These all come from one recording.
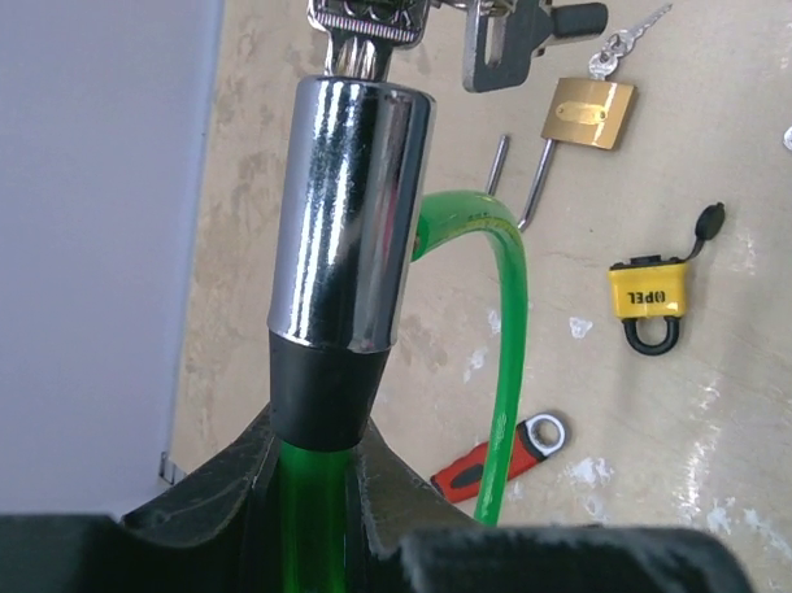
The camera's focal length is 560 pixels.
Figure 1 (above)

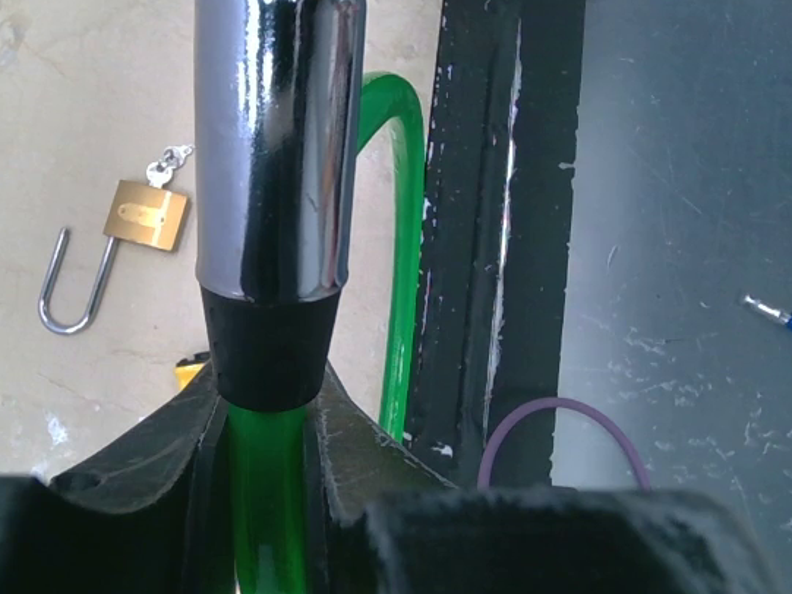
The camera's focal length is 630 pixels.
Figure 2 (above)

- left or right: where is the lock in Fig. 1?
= right
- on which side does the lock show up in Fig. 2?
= left
